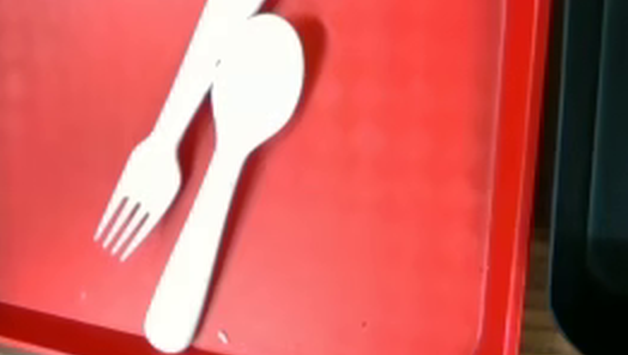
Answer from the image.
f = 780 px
distance camera the surface at (77,63)
[a] 0.332 m
[b] 0.161 m
[a]
Measured from the camera, is the surface at (286,89) farther than the surface at (569,99)?
[a] No
[b] Yes
[b]
What is the distance between the surface at (286,89) and the surface at (140,17), measured point to point?
[a] 0.264 m
[b] 0.073 m
[c] 0.172 m
[d] 0.112 m
[b]
camera to the surface at (372,15) distance pls
[a] 0.129 m
[b] 0.059 m
[c] 0.279 m
[d] 0.606 m
[c]
the camera and the surface at (140,17) less than 0.2 m apart?
[a] Yes
[b] No
[b]
